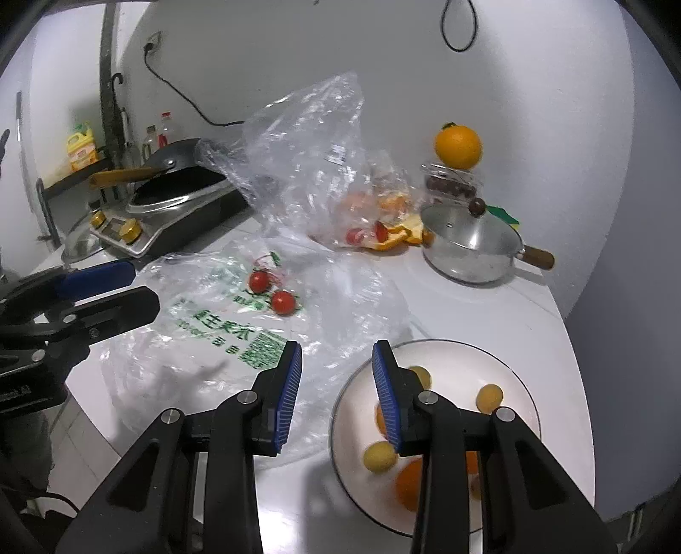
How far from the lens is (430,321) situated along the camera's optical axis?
0.293 meters

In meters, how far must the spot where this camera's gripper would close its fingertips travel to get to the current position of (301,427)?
0.105

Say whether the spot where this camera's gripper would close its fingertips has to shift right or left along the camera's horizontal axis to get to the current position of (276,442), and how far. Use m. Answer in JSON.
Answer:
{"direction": "left", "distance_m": 0.019}

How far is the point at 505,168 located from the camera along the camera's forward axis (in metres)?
0.487

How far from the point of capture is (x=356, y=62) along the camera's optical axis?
0.455 metres

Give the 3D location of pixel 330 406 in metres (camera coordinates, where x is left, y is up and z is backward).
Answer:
(0.005, -0.104, -0.196)

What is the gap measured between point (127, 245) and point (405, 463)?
463 millimetres

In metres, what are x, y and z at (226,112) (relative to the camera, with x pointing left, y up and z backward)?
(0.327, 0.492, -0.616)

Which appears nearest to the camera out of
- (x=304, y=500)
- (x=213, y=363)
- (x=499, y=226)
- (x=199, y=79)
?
(x=304, y=500)

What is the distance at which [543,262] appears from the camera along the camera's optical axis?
0.307 metres

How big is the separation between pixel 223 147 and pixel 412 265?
0.465 meters

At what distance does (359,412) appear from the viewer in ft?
0.624

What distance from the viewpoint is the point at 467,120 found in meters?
0.460

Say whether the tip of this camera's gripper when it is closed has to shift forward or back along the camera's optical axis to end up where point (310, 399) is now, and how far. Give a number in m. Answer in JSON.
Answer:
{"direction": "forward", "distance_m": 0.071}

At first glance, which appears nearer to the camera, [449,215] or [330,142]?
[330,142]

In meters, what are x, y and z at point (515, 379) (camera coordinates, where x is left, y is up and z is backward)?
(-0.164, -0.092, -0.185)

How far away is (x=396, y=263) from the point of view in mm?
389

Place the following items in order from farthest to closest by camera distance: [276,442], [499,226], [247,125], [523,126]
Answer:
[523,126] > [499,226] > [247,125] > [276,442]

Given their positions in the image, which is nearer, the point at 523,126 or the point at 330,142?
the point at 330,142

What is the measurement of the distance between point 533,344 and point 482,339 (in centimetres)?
7.6

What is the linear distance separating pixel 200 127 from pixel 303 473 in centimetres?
90.8

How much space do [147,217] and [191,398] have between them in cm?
33.4

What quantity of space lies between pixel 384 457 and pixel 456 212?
367 mm

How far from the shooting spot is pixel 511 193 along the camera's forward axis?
513mm

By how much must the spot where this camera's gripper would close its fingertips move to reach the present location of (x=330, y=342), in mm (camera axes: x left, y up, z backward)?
(7, -25, -120)

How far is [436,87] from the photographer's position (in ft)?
1.437
